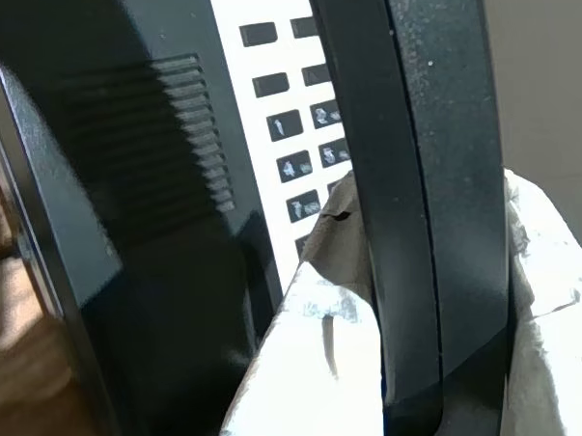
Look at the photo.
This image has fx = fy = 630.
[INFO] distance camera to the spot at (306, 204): 0.257 metres
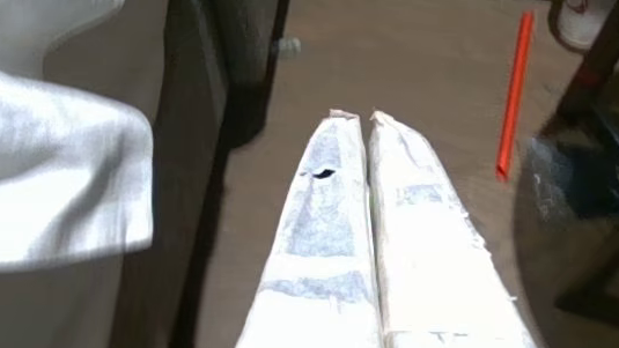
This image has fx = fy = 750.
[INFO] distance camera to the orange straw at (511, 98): 0.909 metres
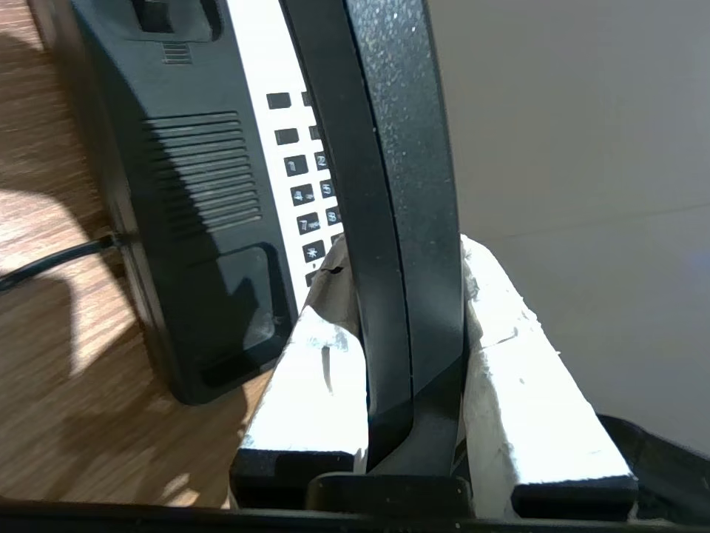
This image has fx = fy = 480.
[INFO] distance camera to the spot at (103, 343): 0.233 metres
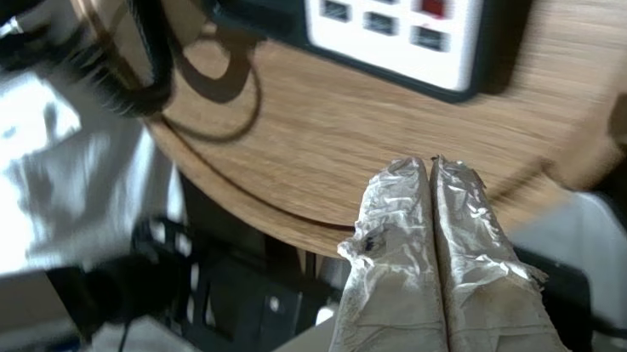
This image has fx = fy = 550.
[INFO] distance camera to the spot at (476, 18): 0.191 metres
